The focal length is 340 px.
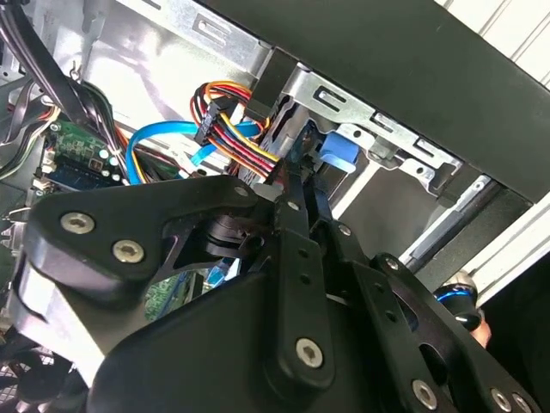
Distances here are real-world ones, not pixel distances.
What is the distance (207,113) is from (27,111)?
16.6 centimetres

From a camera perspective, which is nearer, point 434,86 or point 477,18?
point 434,86

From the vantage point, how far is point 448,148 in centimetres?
13.2

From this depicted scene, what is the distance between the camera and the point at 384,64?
0.374 feet

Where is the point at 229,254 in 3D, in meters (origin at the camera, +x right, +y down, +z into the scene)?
(-0.014, 0.016, 0.108)

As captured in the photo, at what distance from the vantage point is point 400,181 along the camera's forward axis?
22.6 cm

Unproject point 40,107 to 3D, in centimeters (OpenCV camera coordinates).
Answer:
(-16.8, -7.0, 24.4)

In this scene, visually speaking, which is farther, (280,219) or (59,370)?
(59,370)

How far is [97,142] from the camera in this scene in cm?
29.0

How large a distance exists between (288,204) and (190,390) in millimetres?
75

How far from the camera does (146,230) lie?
0.076 m

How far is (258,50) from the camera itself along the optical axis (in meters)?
0.114

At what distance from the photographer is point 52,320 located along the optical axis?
2.65 inches

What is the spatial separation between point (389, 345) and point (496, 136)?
0.100 m

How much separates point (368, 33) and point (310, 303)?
86mm

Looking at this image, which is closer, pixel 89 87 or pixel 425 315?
pixel 425 315

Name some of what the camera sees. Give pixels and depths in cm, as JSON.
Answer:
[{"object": "blue carrier", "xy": [339, 151], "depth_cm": 14.6}]

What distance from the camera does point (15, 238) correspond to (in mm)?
313
